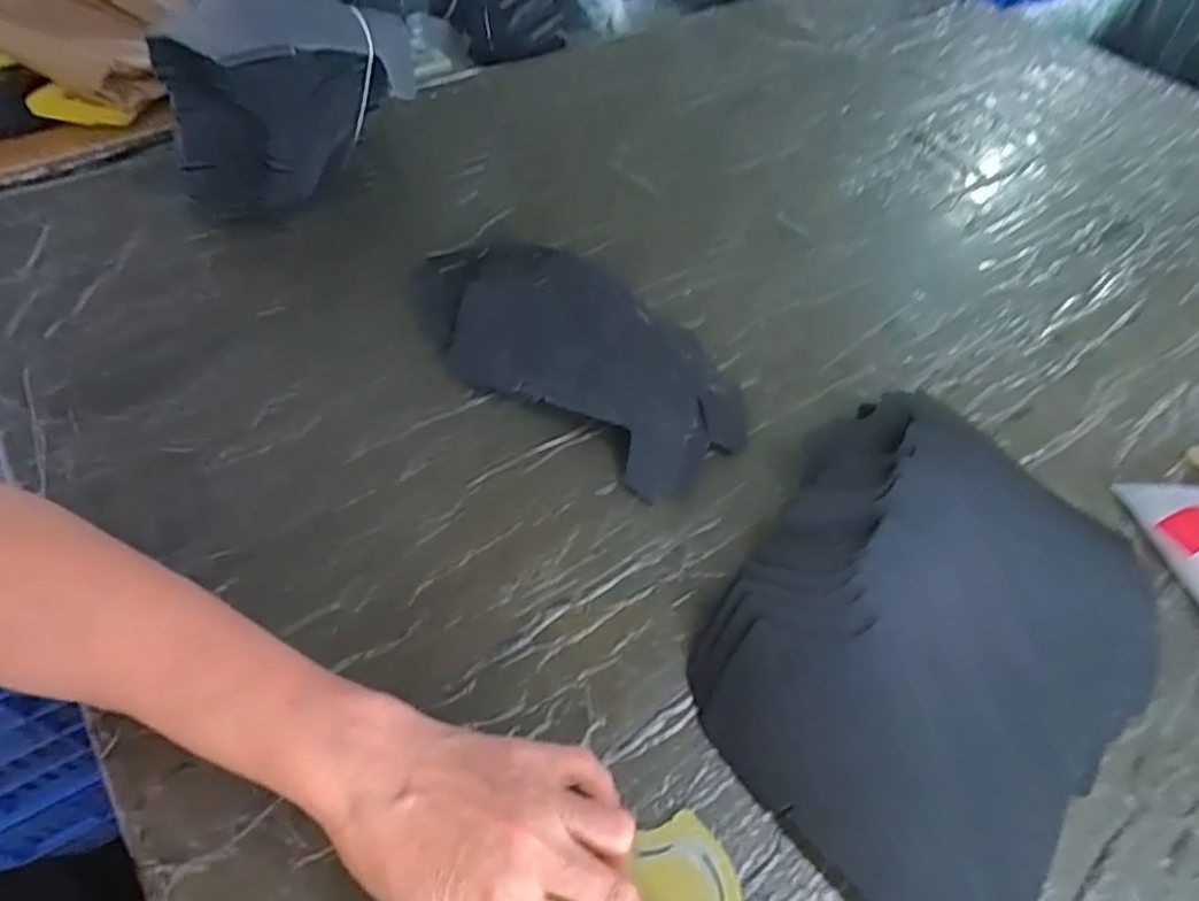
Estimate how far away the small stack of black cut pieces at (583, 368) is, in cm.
50.5
